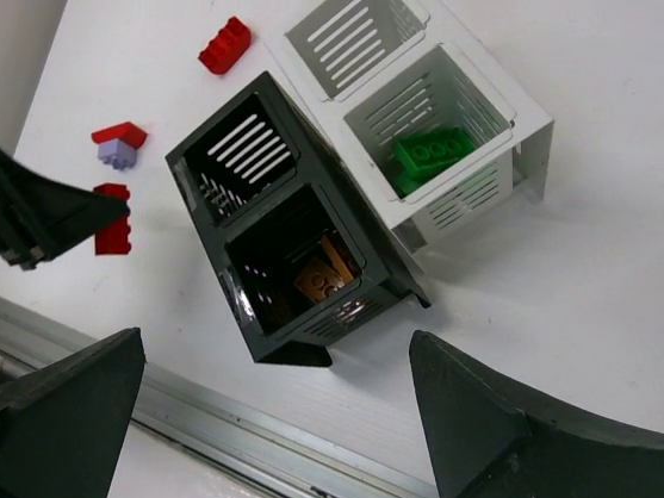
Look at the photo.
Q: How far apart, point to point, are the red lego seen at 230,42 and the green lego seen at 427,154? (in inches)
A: Approximately 12 in.
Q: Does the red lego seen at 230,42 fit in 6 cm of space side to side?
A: yes
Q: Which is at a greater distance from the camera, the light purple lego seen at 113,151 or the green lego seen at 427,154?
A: The light purple lego sits farther back.
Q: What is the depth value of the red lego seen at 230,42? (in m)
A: It's about 0.52 m away.
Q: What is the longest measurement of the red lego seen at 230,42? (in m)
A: About 0.06 m, I think.
